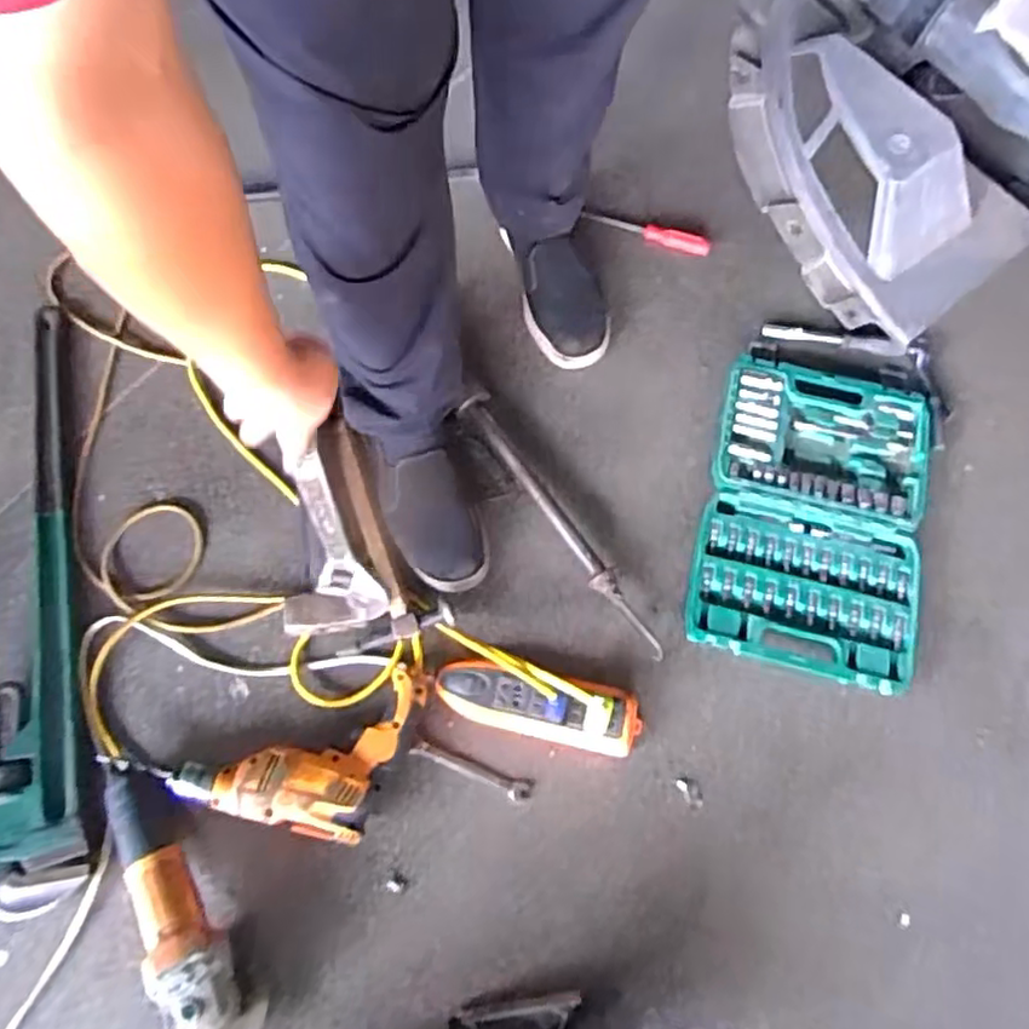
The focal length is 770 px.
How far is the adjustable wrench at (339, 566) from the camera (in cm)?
78.0
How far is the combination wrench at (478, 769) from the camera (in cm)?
88.2
